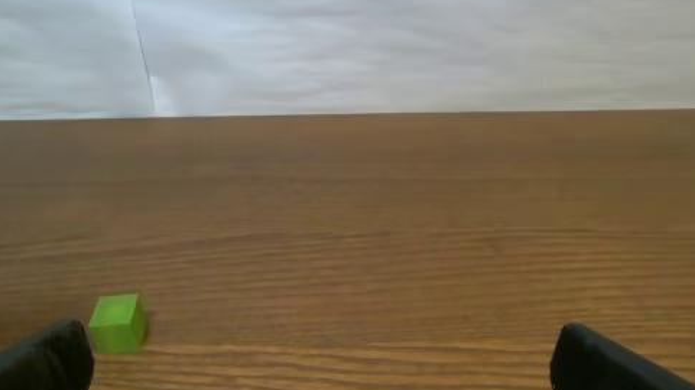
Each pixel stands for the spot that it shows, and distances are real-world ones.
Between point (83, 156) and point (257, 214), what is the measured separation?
252 millimetres

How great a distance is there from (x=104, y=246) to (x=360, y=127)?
33.3 cm

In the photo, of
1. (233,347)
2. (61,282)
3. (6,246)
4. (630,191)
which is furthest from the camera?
(630,191)

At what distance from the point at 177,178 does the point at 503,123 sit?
403 mm

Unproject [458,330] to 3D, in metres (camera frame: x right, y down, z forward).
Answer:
(0.075, 0.091, 0.323)

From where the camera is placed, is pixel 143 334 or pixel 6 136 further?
pixel 6 136

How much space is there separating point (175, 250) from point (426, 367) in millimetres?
226

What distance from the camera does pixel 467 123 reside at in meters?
0.612

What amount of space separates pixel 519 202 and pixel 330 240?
18.8 centimetres

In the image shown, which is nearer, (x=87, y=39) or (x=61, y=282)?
(x=61, y=282)

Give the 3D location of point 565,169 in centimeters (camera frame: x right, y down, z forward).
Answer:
(23.0, -2.7, 51.4)

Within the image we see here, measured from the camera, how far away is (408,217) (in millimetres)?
436

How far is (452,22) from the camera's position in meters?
0.582

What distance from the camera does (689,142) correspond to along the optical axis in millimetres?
569

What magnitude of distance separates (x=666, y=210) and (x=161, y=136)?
21.69 inches

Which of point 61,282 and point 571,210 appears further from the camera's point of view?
point 571,210

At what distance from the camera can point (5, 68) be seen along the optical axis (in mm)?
591

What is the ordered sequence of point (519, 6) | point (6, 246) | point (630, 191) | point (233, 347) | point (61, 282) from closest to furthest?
point (233, 347) → point (61, 282) → point (6, 246) → point (630, 191) → point (519, 6)

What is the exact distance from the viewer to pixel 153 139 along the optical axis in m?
0.575

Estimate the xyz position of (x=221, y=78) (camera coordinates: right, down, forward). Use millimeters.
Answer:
(-164, -151, 609)

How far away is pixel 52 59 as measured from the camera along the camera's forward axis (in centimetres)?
58.7

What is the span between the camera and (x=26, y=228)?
1.365ft

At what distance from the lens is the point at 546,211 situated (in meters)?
0.445
